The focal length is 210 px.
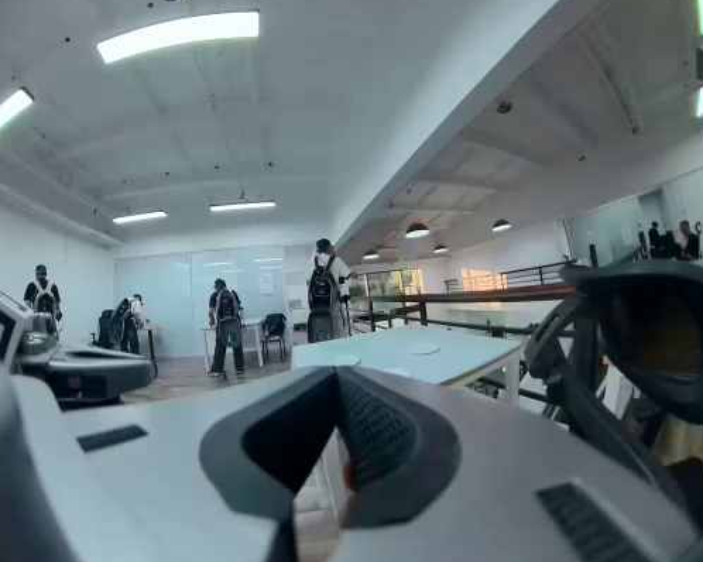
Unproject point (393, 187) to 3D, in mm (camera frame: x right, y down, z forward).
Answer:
(455, -990, 2116)

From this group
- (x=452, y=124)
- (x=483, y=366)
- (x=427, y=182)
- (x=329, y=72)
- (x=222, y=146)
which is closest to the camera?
(x=483, y=366)

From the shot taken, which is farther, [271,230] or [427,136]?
[271,230]

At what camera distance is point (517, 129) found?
2930 millimetres

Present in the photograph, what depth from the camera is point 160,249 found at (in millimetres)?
3895

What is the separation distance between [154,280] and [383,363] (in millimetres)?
5503

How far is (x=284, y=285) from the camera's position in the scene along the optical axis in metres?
4.729

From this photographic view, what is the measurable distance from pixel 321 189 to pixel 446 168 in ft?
10.042

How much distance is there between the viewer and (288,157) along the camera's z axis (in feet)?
11.523

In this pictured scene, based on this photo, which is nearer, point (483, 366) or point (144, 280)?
point (483, 366)

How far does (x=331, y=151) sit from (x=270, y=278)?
3.028 m

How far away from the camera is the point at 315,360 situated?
1.135 m

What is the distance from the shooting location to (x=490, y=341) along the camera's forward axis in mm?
1008

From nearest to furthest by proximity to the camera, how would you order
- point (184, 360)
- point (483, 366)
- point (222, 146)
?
point (483, 366)
point (222, 146)
point (184, 360)

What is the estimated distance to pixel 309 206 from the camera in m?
5.063

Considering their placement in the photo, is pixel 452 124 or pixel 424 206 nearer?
pixel 452 124

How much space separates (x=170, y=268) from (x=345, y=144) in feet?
15.334

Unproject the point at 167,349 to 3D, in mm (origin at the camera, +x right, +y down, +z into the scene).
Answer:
(-4051, 1638, 3718)

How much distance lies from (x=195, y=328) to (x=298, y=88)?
4.972 m

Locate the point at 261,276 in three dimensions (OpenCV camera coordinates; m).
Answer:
(-2.043, -0.091, 4.607)

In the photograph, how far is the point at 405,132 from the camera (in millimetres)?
1571

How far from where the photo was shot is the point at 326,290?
7.359 feet

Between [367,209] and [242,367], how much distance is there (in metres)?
3.088
